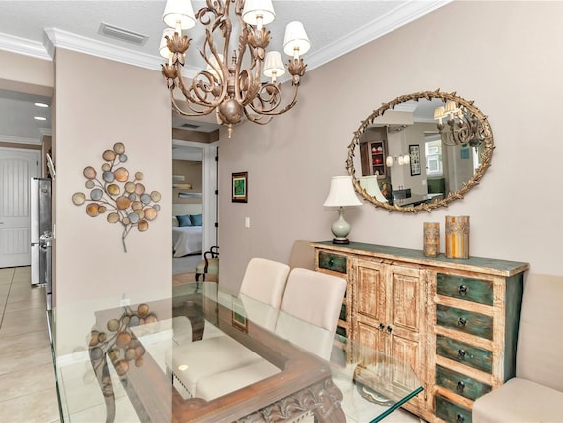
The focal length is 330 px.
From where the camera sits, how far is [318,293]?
1908 millimetres

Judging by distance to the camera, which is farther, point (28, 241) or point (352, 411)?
point (28, 241)

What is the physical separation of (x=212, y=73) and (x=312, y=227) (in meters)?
1.76

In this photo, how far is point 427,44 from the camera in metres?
2.31

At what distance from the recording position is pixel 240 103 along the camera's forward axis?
190 cm

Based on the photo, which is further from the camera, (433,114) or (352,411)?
(433,114)

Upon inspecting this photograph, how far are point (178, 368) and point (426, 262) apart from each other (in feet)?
4.85

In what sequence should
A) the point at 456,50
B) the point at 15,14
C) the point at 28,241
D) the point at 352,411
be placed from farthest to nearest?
the point at 28,241 > the point at 15,14 > the point at 456,50 > the point at 352,411

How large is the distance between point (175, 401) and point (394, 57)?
2.58 meters

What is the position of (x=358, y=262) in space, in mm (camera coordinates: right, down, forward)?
(534, 355, 2307)

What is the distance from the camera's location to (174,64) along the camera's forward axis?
1723 mm

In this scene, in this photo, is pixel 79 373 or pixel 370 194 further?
pixel 370 194

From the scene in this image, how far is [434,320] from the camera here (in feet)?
6.23

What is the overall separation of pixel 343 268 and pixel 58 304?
96.9 inches

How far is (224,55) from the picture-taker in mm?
1890

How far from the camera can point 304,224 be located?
3370 mm

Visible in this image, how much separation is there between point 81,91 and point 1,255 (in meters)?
5.76

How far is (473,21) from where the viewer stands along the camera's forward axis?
2.07 m

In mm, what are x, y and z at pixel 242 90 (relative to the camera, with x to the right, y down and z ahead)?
(-225, -694, 1921)

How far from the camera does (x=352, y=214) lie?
2879mm

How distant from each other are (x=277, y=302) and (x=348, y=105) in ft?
5.83

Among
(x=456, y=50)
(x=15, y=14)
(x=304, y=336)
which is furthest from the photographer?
(x=15, y=14)

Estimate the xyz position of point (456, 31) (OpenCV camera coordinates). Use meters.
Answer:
(1.14, -1.17, 2.16)
